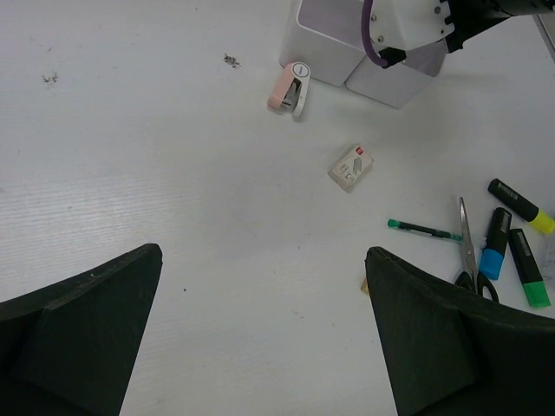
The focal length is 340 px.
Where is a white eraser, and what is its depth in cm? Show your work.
Position in the image: (355, 164)
Opposite edges: (341, 158), (362, 176)
Size in the image = √((362 - 341)² + (176 - 158)²) = 28 px
Physical size ≈ 3.3 cm
Distance from the camera = focal length · physical size / size in the image = 340 · 3.3 / 28 = 40.1 cm
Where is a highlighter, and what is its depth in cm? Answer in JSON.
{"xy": [499, 224], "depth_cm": 44.3}
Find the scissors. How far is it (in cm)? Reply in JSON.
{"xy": [473, 281], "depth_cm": 41.1}
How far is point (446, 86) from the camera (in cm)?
51.3
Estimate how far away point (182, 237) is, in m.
0.339
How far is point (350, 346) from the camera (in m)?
0.354
